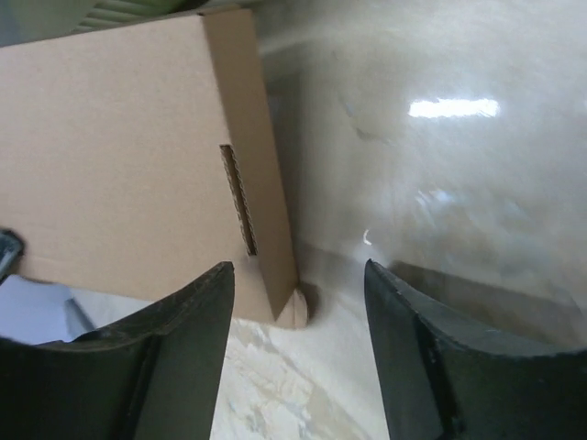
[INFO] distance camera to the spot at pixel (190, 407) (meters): 0.089
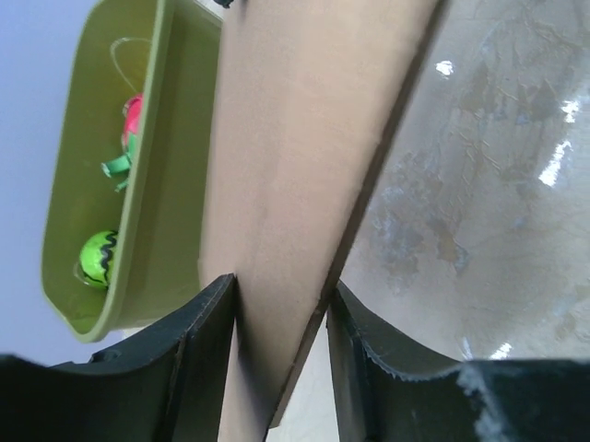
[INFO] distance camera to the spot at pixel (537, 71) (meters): 0.256
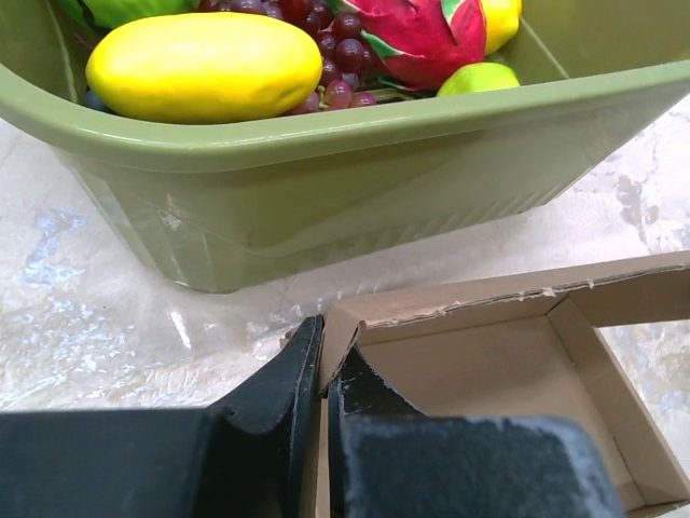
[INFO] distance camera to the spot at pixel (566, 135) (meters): 0.209
